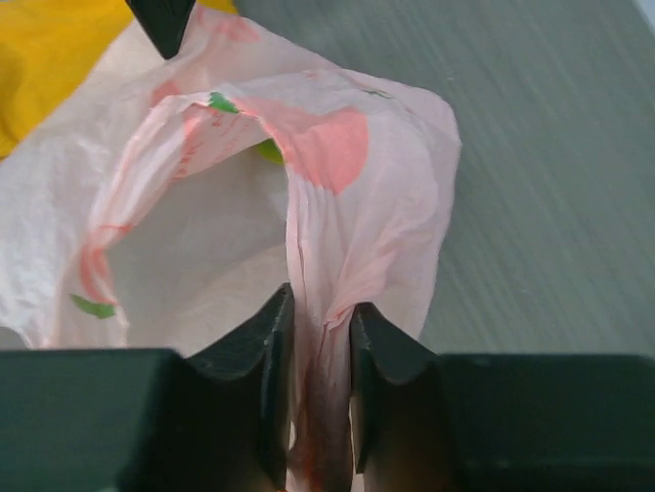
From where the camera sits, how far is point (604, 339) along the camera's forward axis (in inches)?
15.96

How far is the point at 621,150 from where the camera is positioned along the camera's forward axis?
0.425 m

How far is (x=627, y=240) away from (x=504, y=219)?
0.131 meters

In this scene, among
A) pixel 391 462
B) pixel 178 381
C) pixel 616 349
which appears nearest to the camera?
pixel 178 381

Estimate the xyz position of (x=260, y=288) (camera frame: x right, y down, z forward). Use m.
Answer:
(-0.067, 0.042, 0.391)

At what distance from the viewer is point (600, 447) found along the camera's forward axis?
30 millimetres

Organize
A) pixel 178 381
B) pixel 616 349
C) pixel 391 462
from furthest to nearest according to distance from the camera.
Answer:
pixel 616 349 → pixel 391 462 → pixel 178 381

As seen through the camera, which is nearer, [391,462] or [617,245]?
[391,462]

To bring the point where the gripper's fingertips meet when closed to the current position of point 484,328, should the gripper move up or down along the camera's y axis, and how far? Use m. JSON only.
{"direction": "down", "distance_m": 0.067}

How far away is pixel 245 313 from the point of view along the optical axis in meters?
0.389

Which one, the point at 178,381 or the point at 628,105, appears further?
the point at 628,105

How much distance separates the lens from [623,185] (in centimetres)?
42.1

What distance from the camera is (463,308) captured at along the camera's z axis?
1.350ft

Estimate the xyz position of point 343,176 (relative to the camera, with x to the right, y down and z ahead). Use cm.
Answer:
(0.6, -2.8, 16.1)

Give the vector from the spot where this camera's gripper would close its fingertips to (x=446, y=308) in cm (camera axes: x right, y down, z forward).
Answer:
(12.4, 4.6, 26.3)

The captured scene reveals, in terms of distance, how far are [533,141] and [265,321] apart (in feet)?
1.384

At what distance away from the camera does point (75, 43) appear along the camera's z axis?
0.435m

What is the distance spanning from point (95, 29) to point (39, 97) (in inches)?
3.82

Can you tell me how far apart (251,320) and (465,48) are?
1.460 ft

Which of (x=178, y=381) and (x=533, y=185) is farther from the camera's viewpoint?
(x=533, y=185)

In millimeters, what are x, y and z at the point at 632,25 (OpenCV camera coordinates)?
(335, -243, 438)

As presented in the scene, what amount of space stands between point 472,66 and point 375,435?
45.5cm

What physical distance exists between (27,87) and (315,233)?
1.513 ft

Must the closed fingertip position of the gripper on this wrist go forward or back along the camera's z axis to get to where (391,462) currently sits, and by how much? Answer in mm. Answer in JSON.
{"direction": "back", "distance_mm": 83}

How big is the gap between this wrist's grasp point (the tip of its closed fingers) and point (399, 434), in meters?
0.094

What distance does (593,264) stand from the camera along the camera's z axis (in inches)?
16.27

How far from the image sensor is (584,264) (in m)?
0.413
